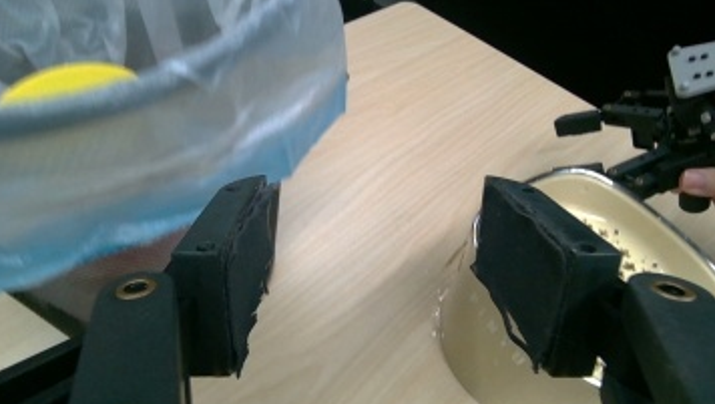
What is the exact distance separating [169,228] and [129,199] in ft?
0.079

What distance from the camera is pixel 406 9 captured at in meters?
0.710

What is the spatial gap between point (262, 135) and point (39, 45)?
0.205 m

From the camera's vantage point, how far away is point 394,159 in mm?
496

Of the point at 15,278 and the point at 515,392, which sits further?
the point at 515,392

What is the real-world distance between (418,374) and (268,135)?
0.830 ft

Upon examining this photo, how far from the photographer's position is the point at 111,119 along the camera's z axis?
0.417 ft

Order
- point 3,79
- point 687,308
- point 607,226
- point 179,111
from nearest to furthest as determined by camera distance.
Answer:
1. point 687,308
2. point 179,111
3. point 3,79
4. point 607,226

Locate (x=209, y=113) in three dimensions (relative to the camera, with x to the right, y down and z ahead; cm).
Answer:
(-5.2, -3.1, 14.9)

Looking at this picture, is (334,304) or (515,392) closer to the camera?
(515,392)

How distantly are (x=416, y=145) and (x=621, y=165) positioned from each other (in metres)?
0.209

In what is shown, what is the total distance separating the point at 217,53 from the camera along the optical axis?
0.455 feet

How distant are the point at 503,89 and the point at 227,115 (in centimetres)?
52.4

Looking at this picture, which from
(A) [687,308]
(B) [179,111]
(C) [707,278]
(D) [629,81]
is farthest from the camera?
(D) [629,81]

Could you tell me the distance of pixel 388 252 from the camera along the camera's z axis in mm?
419

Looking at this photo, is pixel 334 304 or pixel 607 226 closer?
pixel 607 226

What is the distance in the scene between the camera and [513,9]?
52.69 inches

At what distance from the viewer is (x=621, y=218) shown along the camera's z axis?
32.3 centimetres

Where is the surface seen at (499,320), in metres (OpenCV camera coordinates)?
(0.086, 0.072, 0.271)

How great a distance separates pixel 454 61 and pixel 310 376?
480 millimetres

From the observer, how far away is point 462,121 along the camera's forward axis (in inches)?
21.66

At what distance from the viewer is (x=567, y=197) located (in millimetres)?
331

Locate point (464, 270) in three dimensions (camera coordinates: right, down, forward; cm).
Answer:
(7.3, 4.7, 30.5)
